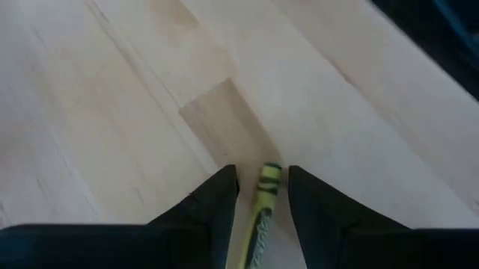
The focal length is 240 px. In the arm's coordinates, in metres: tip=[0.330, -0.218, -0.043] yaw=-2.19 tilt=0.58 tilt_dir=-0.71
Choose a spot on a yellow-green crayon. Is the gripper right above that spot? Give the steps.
Yellow-green crayon: pixel (261, 217)
Where the gripper would land: (263, 178)
Offset right in the image: about -0.002 m
Offset up in the image: about -0.016 m
Image right, in the arm's axes = (cos(yaw), sin(yaw)) = (cos(-2.19), sin(-2.19)) = (-0.580, -0.814)
Image up, in the arm's axes = (-sin(yaw), cos(yaw)) = (0.814, -0.580)
Move = offset right * image right + offset up * image up = -0.002 * (-0.580, -0.814) + (-0.016) * (0.814, -0.580) = (-0.012, 0.011) m
Target = tip + move = (0.330, -0.218) + (-0.012, 0.011) = (0.318, -0.207) m
Length of the move = sqrt((-0.012)^2 + 0.011^2) = 0.016 m
Lined up (within 0.02 m)? 0.016 < 0.02, so yes
